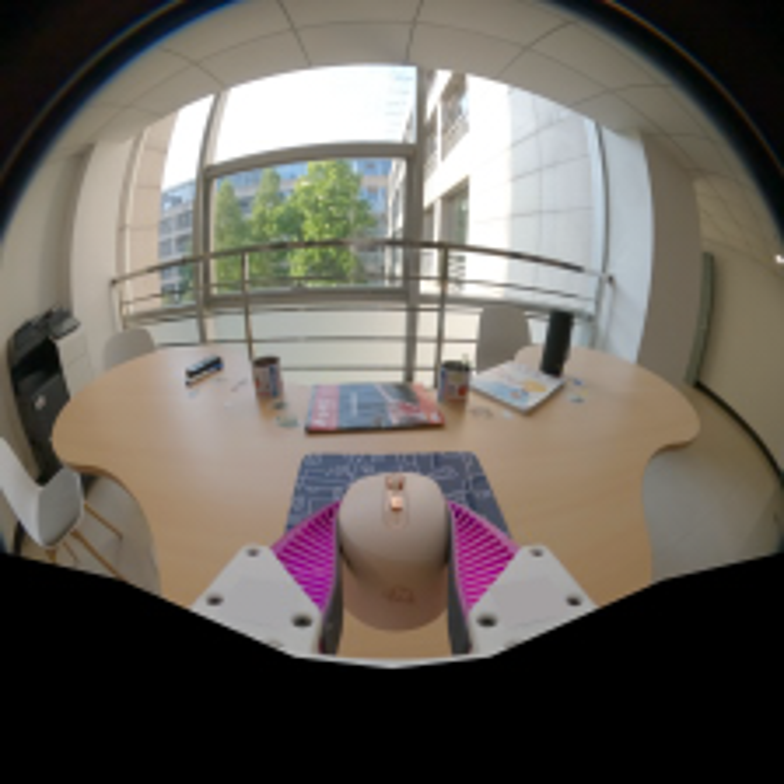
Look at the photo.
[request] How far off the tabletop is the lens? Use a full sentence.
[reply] The lens's height over the tabletop is 334 mm.
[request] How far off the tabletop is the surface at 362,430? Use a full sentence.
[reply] The surface at 362,430 is 0 mm above the tabletop.
